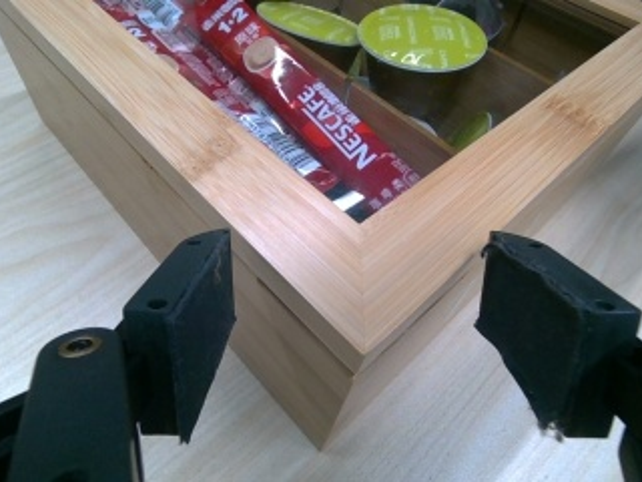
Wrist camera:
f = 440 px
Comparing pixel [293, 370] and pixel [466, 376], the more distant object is pixel [466, 376].
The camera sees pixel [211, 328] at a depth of 8.3 cm.
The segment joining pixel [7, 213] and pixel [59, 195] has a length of 2.3 cm.
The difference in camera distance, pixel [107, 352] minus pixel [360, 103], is -9.9 cm.
